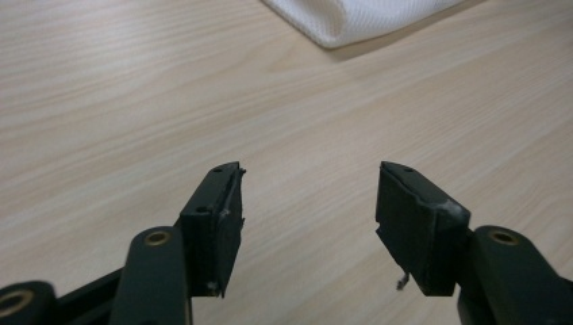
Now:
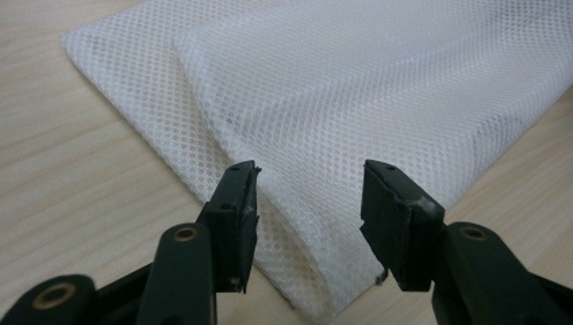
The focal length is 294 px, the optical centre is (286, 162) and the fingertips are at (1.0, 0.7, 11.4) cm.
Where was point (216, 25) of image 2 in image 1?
out of view
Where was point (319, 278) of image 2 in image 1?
[343, 23]
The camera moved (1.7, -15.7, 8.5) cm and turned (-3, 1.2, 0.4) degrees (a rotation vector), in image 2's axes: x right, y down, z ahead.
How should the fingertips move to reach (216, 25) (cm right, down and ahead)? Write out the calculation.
Match in image 1: out of view, so can't triangulate
Depth by eye ~ 18.4 cm
Right of the camera = (x - centre x) * depth / focal length = (216 - 286) * 18.4 / 294 = -4.4 cm
Down from the camera = (y - centre y) * depth / focal length = (25 - 162) * 18.4 / 294 = -8.6 cm
Offset = (right, down, depth) - fingertips = (-4.4, -8.6, 18.4) - (1.0, 0.7, 11.4) = (-5.4, -9.3, 7.0) cm
Between the fingers? no
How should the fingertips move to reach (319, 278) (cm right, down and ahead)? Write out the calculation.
Match in image 1: (343, 23)
Lens distortion: small
Corrected for the turn = (343, 23) rotated by (3, -1.2, -0.4) degrees = (337, 4)
Disparity in y = 4 - 278 = -274 px
Pixels from centre = 4 - 162 = -158 px
Depth = (focal length * move down - pixels from centre * move ahead) / disparity = (294 * (-15.7) - (-158) * 8.5) / (-274) = (-4615.8 - (-1343)) / (-274) = -3272.8 / (-274) = 11.9 cm
Right of the camera = (x - centre x) * depth / focal length = (319 - 286) * 11.9 / 294 = 1.3 cm
Down from the camera = (y - centre y) * depth / focal length = (278 - 162) * 11.9 / 294 = 4.7 cm
Offset = (right, down, depth) - fingertips = (1.3, 4.7, 11.9) - (1.0, 0.7, 11.4) = (0.3, 4.0, 0.5) cm
Between the fingers? no
